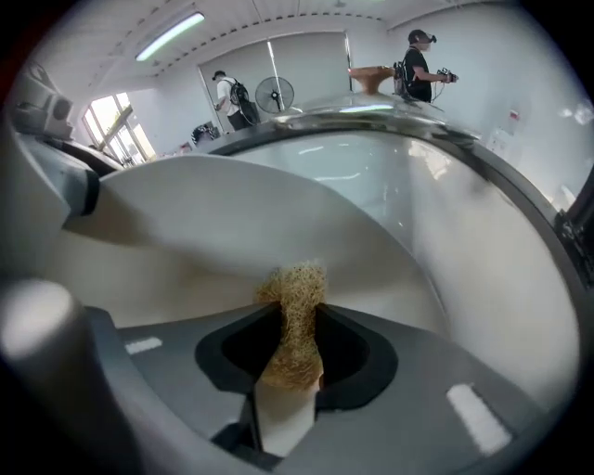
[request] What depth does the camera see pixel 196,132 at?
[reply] Pixel 196,132 sits about 2.262 m away.
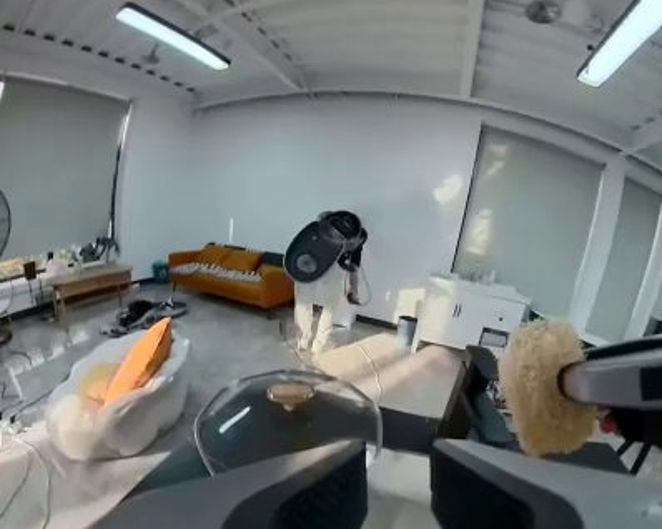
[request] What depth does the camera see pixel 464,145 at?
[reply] Pixel 464,145 sits about 2.264 m away.
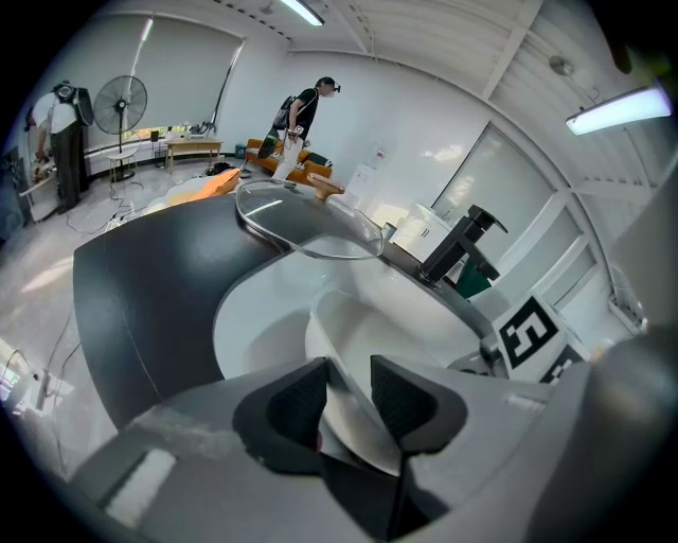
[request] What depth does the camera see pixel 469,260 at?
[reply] Pixel 469,260 sits about 1.861 m away.
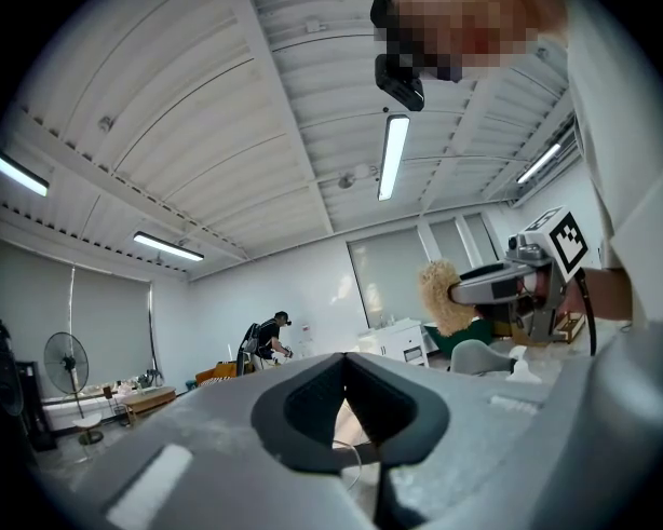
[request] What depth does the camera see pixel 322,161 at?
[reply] Pixel 322,161 sits about 1.594 m away.
